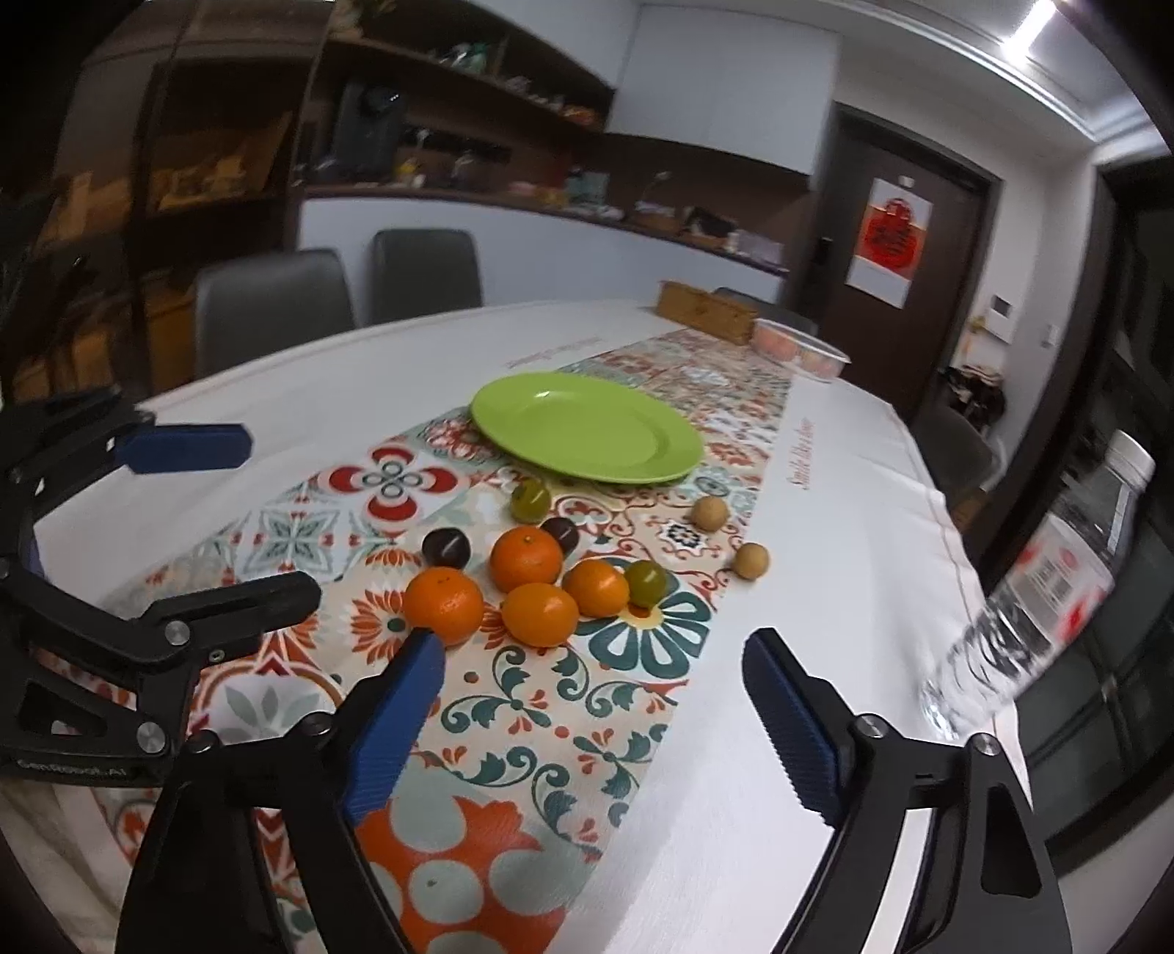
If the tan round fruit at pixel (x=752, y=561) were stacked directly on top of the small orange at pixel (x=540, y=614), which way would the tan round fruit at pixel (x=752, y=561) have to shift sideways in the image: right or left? left
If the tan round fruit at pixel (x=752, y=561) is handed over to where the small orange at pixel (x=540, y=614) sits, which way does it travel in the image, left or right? left
